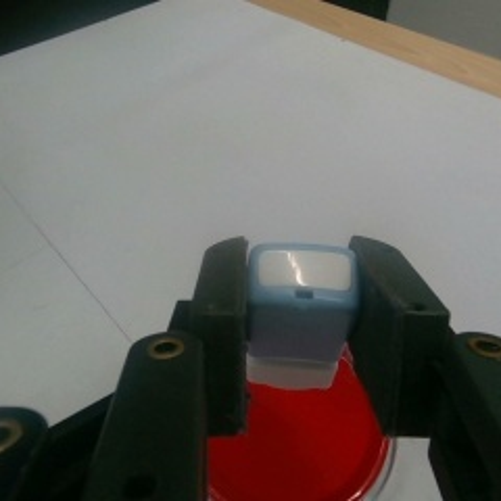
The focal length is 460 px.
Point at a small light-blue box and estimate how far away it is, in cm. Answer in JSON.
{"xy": [303, 274], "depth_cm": 9.0}
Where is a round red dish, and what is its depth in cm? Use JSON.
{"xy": [309, 454], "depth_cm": 15.3}
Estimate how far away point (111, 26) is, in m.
0.425
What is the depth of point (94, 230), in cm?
24.8
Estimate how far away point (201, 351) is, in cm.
7.0
